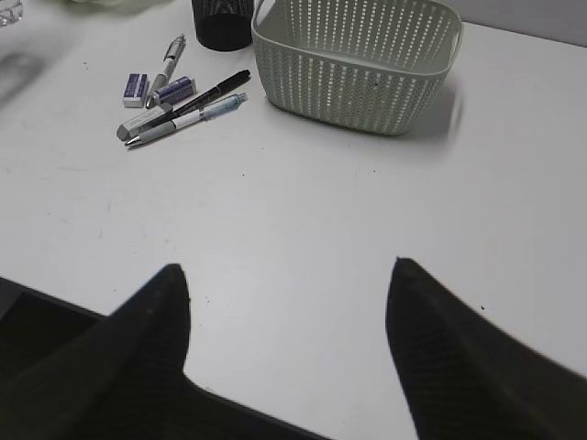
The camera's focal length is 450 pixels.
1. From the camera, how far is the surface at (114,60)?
559 millimetres.
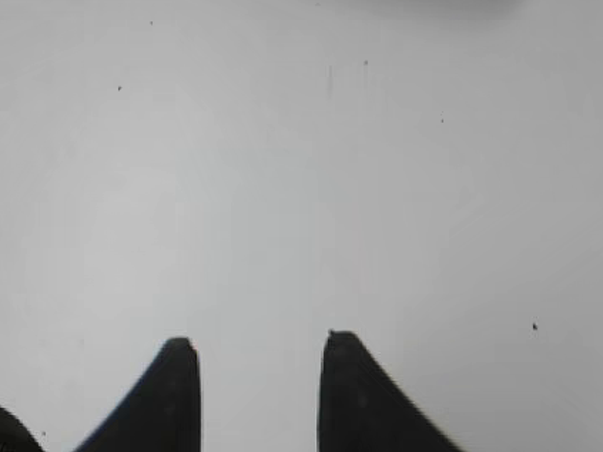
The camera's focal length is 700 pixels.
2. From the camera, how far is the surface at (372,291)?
356 millimetres.
